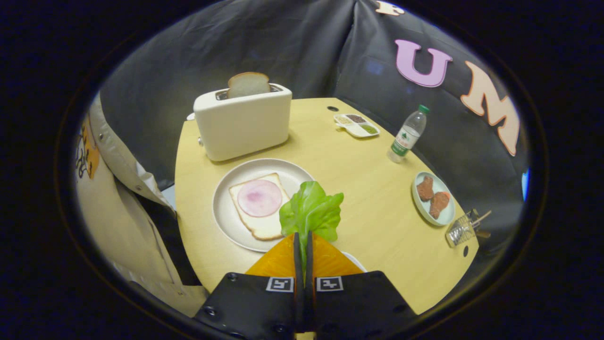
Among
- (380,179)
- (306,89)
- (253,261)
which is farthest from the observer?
(306,89)

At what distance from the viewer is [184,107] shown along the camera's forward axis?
54.2 cm

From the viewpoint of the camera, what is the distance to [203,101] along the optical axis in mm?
223

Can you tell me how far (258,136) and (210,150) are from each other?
0.382ft

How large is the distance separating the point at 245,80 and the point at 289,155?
23.8cm

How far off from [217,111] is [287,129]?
190mm

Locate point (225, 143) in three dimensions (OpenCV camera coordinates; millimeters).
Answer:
(-176, -82, 296)

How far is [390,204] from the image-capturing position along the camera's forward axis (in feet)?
1.090

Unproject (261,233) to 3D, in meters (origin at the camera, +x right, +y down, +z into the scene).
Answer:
(-0.075, 0.107, 0.232)

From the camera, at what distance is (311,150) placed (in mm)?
414

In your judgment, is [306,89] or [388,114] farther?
[306,89]

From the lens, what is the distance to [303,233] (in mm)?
135

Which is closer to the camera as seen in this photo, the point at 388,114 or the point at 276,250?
the point at 276,250

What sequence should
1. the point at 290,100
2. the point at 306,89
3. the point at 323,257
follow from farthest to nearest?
the point at 306,89
the point at 290,100
the point at 323,257

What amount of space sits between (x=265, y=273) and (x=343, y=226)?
0.233 meters

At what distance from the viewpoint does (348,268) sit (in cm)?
8.1

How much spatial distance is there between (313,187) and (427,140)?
2.102 feet

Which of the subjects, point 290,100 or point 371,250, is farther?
point 290,100

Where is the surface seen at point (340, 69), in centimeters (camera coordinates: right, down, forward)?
(19.7, -70.5, 66.5)

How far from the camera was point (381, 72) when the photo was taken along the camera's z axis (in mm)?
506

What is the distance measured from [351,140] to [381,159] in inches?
4.66

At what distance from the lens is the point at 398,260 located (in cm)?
23.6

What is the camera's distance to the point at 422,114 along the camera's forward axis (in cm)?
29.6
